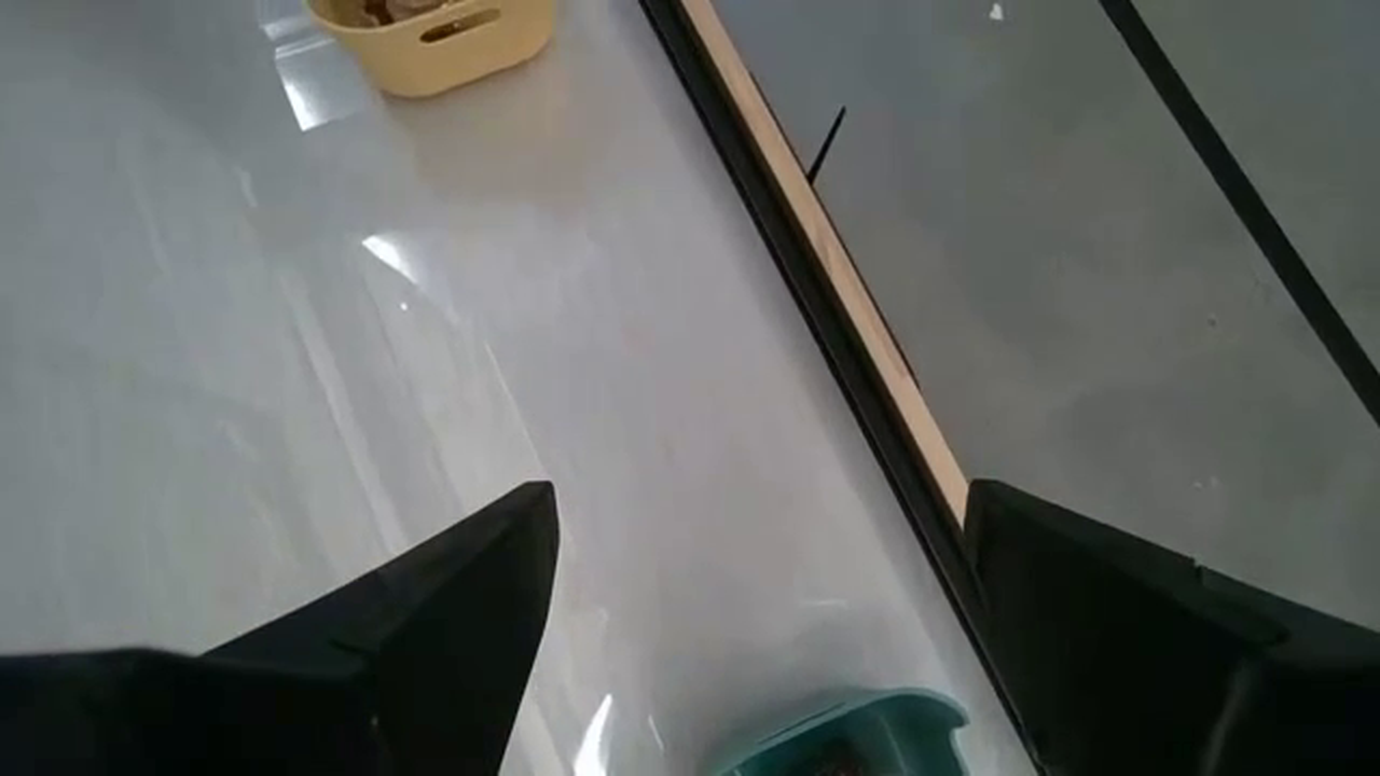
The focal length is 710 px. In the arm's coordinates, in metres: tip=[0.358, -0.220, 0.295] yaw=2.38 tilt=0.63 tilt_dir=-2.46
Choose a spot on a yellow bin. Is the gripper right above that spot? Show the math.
Yellow bin: at (432, 33)
Where the gripper would land: (674, 558)
Gap right in the picture ≈ -0.144 m
Gap up in the picture ≈ 0.287 m
Picture right, in the arm's axes = (cos(yaw), sin(yaw)) = (cos(2.38), sin(2.38)) = (-0.724, 0.690)
Picture up, in the arm's axes = (-sin(yaw), cos(yaw)) = (-0.690, -0.724)
Move = gap right × picture right + gap up × picture up = -0.144 × (-0.724, 0.690) + 0.287 × (-0.690, -0.724) = (-0.094, -0.307) m
New position = tip + move = (0.358, -0.220) + (-0.094, -0.307) = (0.264, -0.527) m
Distance to move = √((-0.094)² + (-0.307)²) = 0.321 m
Lined up (within 0.02 m)? 0.321 ≥ 0.02, so no
